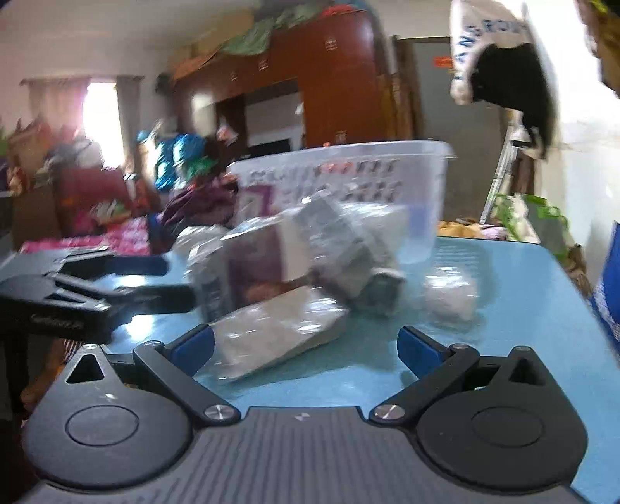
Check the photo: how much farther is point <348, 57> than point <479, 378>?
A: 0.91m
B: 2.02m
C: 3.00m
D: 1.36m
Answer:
B
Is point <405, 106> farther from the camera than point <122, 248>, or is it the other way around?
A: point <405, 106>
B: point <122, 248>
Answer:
A
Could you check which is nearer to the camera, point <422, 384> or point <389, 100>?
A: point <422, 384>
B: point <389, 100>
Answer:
A
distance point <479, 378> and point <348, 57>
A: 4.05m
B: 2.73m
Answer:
B
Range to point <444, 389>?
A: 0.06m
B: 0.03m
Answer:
A
